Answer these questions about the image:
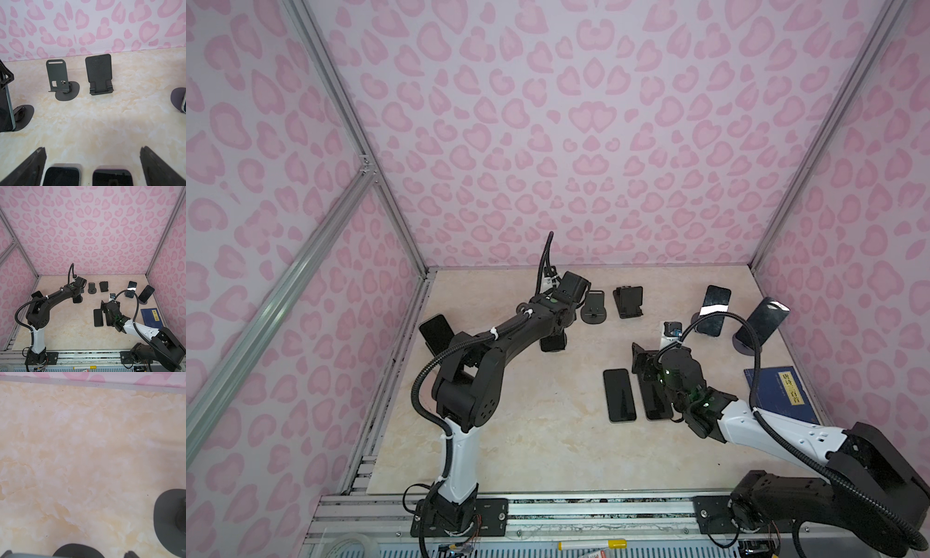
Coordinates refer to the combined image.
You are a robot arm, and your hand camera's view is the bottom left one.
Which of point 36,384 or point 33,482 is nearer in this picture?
point 33,482

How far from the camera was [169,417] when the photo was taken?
0.269m

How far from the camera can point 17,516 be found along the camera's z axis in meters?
0.194

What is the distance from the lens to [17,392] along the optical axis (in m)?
0.284

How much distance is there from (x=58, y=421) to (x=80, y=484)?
118 mm

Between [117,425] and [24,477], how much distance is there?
17.5 cm

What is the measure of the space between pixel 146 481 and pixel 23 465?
19.1cm

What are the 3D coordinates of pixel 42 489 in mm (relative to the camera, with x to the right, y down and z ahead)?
(-78, 36, 212)

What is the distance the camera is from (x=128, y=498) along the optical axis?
215 mm

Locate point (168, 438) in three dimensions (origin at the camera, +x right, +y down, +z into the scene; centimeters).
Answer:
(11.4, -3.7, 25.4)

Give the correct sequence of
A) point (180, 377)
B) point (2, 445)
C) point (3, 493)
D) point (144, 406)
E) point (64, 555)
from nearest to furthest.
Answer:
point (64, 555)
point (3, 493)
point (2, 445)
point (144, 406)
point (180, 377)

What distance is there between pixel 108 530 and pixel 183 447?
165 mm

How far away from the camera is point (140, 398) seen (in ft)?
0.931

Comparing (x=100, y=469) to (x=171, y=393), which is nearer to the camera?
(x=100, y=469)

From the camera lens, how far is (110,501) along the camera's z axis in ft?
0.692

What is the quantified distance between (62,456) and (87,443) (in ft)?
0.149

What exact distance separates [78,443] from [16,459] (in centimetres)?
10.8

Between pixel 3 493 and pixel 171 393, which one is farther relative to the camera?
pixel 171 393

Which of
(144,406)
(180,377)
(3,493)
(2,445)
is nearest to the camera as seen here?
(3,493)

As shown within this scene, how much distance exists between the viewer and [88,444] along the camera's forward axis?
0.245 meters

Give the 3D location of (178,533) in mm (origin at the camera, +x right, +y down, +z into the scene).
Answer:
(106, 83, 200)

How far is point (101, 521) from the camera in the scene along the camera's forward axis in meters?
0.200

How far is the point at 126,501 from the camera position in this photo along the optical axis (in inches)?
8.37
